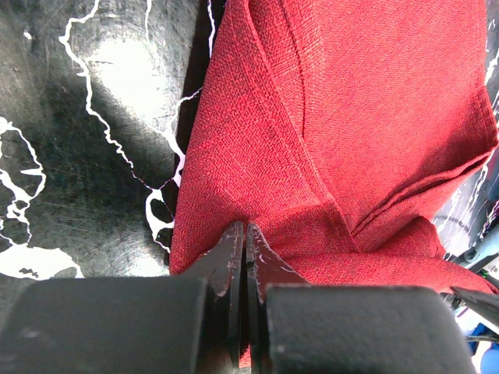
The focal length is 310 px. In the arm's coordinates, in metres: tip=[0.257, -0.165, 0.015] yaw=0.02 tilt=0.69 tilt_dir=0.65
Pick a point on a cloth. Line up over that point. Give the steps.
Cloth: at (345, 118)
Going straight down, the gripper lands at: (240, 223)
Offset right in the picture ~ 0.064 m
Offset up in the picture ~ 0.046 m
Picture right, in the arm's axes = (cos(yaw), sin(yaw)) = (cos(0.02), sin(0.02)) = (1.000, 0.020)
Picture up, in the arm's axes = (-sin(yaw), cos(yaw)) = (-0.020, 1.000)
Move = offset right * picture right + offset up * picture up = 0.064 * (1.000, 0.020) + 0.046 * (-0.020, 1.000) = (0.063, 0.047) m
Target = tip + move = (0.257, -0.165) + (0.063, 0.047) = (0.320, -0.118) m
Length of the move = sqrt(0.063**2 + 0.047**2) = 0.079 m
Lined up already (within 0.02 m)? 0.079 >= 0.02, so no
